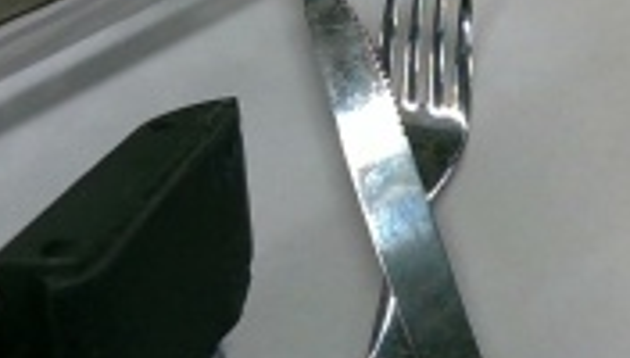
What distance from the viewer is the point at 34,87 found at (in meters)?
0.196

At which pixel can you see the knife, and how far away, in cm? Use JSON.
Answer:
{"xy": [384, 177], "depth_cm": 17.5}

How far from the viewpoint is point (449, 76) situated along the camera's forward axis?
189 millimetres

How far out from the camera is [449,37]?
0.634 ft

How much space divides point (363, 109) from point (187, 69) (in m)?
0.044

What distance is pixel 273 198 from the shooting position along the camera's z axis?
0.598 feet

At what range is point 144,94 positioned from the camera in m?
0.193

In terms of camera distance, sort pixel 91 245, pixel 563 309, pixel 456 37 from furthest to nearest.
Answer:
pixel 456 37
pixel 563 309
pixel 91 245

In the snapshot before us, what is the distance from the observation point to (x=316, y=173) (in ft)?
0.601

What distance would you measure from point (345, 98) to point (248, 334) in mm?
56

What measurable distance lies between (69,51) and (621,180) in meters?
0.136

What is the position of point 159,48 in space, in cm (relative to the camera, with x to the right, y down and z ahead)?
(-3.7, -3.2, 19.7)

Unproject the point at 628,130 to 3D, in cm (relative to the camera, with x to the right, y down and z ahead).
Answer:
(7.7, -1.1, 18.1)

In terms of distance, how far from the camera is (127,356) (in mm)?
75

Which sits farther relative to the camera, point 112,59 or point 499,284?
point 112,59

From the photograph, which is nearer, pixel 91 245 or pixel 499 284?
pixel 91 245

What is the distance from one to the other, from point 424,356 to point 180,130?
0.283 ft

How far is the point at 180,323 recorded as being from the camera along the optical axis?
8.5cm
